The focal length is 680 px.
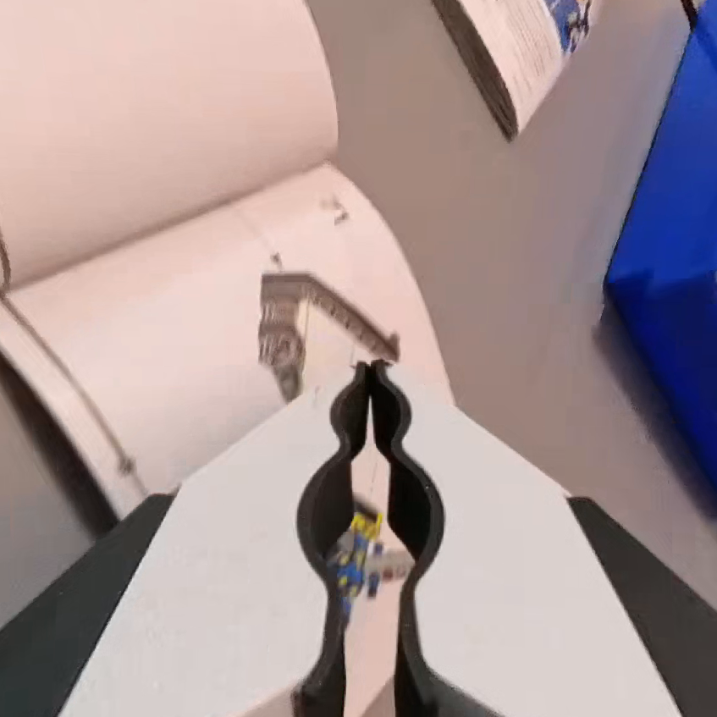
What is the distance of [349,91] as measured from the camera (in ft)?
0.68

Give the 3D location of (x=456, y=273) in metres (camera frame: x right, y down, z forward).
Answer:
(0.033, -0.027, 0.231)

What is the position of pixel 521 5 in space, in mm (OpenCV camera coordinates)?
(60, -127, 264)

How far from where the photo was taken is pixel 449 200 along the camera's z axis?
0.23 m

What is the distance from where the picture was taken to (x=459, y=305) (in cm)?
22.9

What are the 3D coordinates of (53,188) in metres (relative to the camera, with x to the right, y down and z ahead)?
(-0.054, -0.029, 0.127)

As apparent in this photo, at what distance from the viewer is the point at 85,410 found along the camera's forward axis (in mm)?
131

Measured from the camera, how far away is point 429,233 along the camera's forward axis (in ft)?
0.73

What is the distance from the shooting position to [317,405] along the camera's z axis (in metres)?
0.12

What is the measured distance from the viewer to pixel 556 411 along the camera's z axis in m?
0.26

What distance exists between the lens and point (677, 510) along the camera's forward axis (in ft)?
1.07

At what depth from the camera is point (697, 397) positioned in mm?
309
